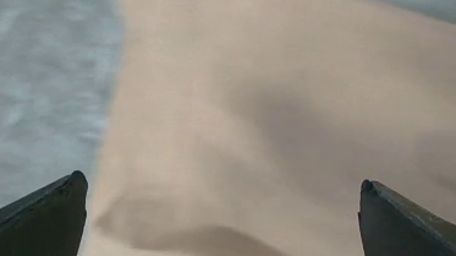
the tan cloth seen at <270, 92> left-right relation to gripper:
right
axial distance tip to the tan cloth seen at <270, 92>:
5.9 centimetres
